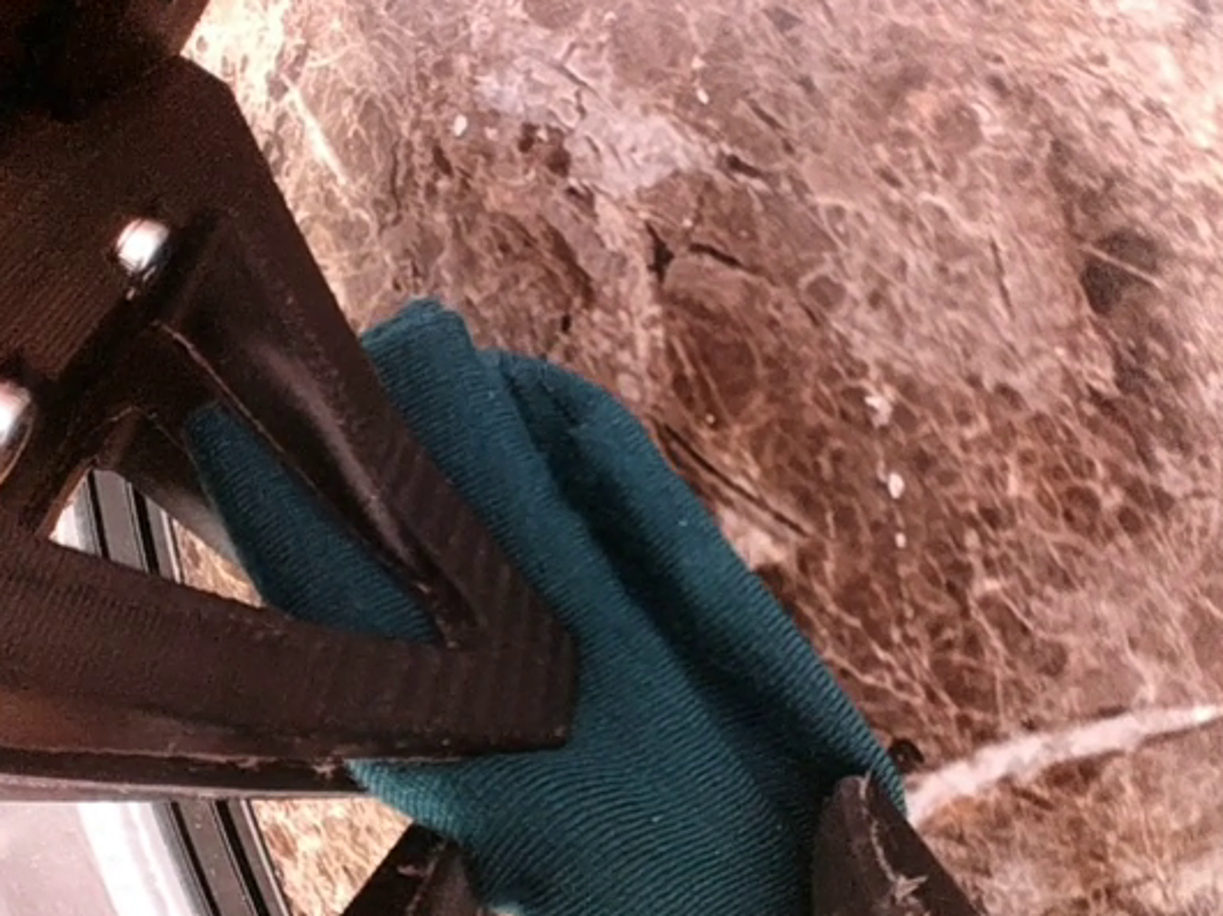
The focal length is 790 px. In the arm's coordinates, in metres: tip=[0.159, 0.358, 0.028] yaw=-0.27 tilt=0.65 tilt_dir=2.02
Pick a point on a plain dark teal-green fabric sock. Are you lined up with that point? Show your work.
Plain dark teal-green fabric sock: pixel (642, 845)
Where the gripper would land, going straight down: (663, 828)
Gap right in the image ≈ 0.001 m
Gap up in the image ≈ 0.000 m
Image right, in the arm's axes = (cos(yaw), sin(yaw)) = (cos(-0.27), sin(-0.27)) = (0.964, -0.267)
Image up, in the arm's axes = (-sin(yaw), cos(yaw)) = (0.267, 0.964)
Move = gap right × image right + gap up × image up = 0.001 × (0.964, -0.267) + 0.000 × (0.267, 0.964) = (0.001, 0.000) m
Goal = tip + move = (0.159, 0.358) + (0.001, 0.000) = (0.160, 0.358) m
Distance to move = √(0.001² + 0.000²) = 0.001 m
Lined up (within 0.02 m)? 0.001 < 0.02, so yes
